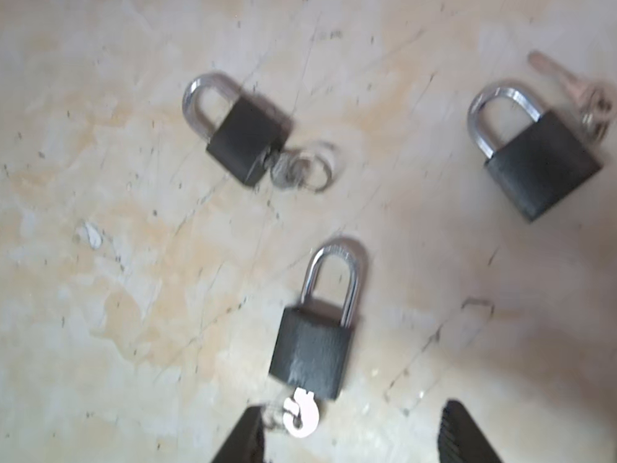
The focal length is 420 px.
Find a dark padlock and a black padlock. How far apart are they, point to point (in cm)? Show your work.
Dark padlock: at (248, 138), depth ≈ 19.3 cm
Black padlock: at (310, 355), depth ≈ 17.5 cm
Offset in the image plane ≈ 9.3 cm
Depth offset = 19.3 − 17.5 = 1.8 cm
Straight-line distance = √(offset in the image plane² + depth offset²) = √(9.3² + 1.8²) = 9.5 cm
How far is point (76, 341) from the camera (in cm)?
22.4
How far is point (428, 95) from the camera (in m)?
0.184
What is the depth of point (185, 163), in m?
0.216
